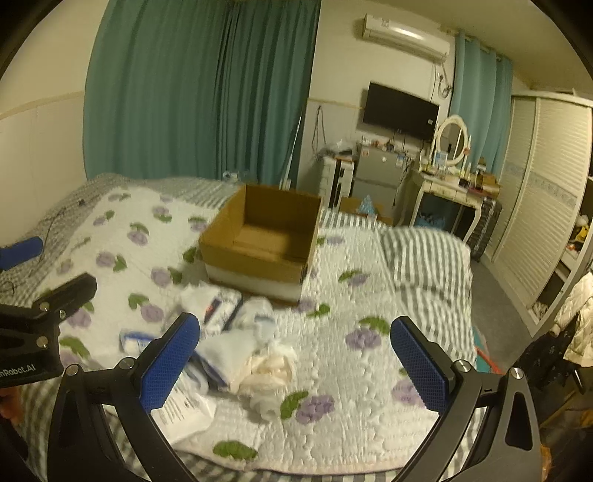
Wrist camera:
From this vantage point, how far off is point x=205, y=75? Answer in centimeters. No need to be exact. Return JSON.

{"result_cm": 153}

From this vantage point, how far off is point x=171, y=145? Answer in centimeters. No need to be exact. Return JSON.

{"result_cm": 145}

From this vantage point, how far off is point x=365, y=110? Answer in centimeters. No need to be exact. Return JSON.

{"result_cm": 178}

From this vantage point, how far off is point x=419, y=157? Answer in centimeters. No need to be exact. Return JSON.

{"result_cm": 186}

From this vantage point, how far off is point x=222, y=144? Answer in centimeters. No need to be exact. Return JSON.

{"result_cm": 216}

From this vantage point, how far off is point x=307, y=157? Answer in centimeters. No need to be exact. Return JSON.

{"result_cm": 215}

